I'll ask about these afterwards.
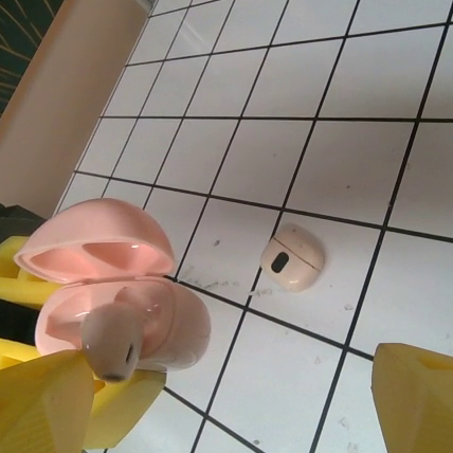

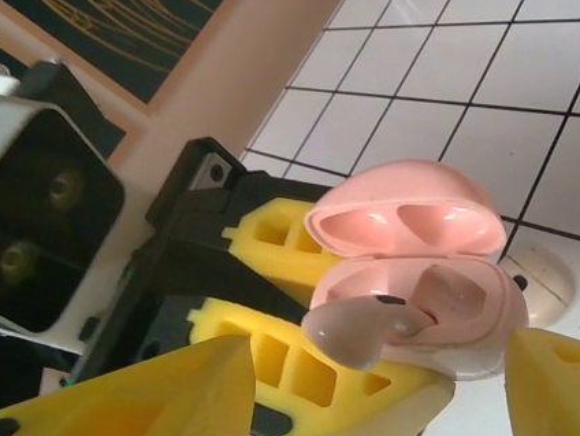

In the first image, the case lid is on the left.
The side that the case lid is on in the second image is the right.
